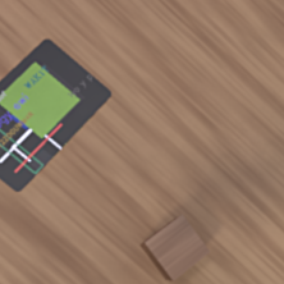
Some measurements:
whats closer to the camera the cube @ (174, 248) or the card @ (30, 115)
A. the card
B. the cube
B
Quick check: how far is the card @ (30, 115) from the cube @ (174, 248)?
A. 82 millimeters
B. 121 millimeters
B
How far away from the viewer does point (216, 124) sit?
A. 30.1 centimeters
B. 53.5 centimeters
A
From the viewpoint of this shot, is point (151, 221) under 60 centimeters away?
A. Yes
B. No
A
